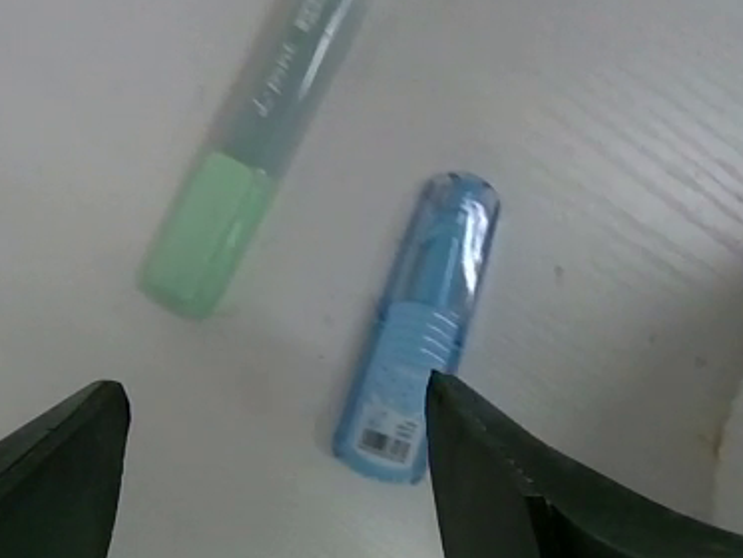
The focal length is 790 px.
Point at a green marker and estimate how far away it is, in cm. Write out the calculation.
Position in the image: (212, 222)
Opposite edges: (229, 97), (303, 135)
Apparent span = √((303 - 229)² + (135 - 97)²) = 83 px
Real span ≈ 2.4 cm
Distance from the camera = focal length × real span / apparent span = 790 × 2.4 / 83 = 22.8 cm
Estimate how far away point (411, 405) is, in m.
0.205
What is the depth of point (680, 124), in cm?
20.6
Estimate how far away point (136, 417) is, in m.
0.233
